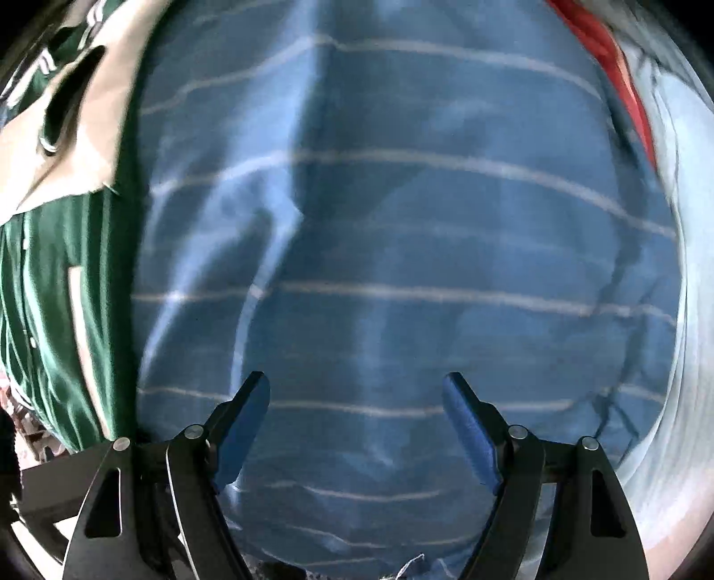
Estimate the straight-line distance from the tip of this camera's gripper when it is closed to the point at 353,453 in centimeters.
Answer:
4.9

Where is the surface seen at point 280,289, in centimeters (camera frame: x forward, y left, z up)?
(12.7, 3.5, 0.6)

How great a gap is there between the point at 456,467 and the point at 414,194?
0.152 meters

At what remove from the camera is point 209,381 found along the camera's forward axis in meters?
0.138

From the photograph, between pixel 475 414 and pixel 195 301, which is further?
pixel 195 301

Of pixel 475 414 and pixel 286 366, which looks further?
pixel 286 366

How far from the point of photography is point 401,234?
0.389 feet

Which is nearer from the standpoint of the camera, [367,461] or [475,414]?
[475,414]

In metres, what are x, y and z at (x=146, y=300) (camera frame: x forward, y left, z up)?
(0.134, 0.129, 0.001)

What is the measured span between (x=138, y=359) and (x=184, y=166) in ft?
0.417

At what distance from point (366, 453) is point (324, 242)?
0.115m

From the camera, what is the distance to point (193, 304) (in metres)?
0.131

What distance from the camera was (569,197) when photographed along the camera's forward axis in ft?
0.348

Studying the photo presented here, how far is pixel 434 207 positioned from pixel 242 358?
12.1cm

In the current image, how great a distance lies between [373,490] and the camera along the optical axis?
0.139 metres

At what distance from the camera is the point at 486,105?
10.2 centimetres

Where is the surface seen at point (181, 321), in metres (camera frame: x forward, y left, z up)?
(0.133, 0.098, -0.011)

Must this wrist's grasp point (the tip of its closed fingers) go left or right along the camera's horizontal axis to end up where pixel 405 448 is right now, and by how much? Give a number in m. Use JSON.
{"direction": "right", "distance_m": 0.027}

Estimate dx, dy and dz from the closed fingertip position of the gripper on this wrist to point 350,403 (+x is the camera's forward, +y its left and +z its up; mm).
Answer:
(4, 3, -15)

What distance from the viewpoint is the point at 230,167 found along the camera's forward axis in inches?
4.68

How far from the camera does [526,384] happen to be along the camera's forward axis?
124mm

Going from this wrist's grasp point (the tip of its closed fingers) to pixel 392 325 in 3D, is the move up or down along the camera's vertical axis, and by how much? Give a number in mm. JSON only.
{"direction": "up", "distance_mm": 26}

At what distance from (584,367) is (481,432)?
110 millimetres

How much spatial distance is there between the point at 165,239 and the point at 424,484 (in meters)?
0.212

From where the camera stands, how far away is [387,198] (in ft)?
0.382
